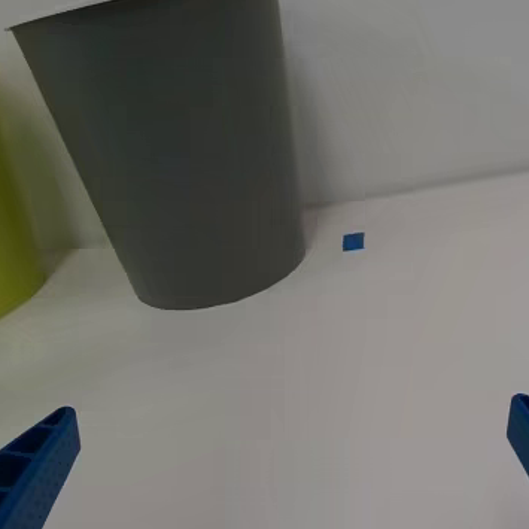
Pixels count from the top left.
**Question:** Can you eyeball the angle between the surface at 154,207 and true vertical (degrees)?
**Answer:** 5

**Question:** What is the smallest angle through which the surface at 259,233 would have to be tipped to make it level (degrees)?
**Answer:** 86

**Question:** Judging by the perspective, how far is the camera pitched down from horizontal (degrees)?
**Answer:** 24

